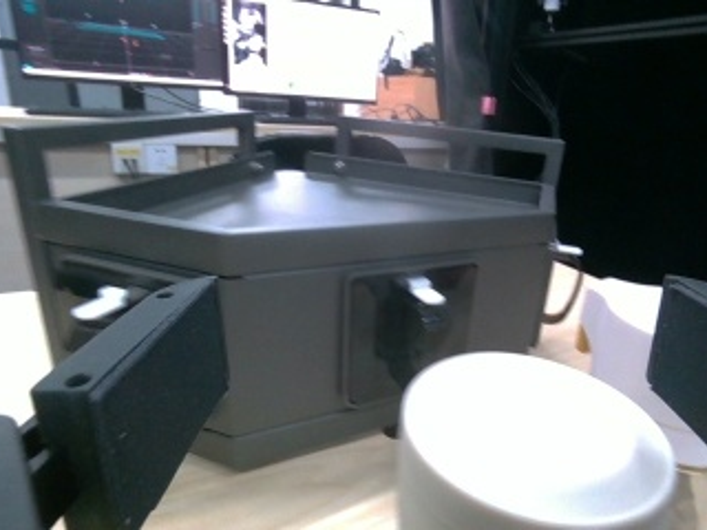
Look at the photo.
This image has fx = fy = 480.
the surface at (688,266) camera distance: 1.21 m
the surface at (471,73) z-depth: 1.51 m
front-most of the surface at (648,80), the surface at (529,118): the surface at (648,80)
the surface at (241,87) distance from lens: 1.80 m
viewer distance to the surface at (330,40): 1.84 m
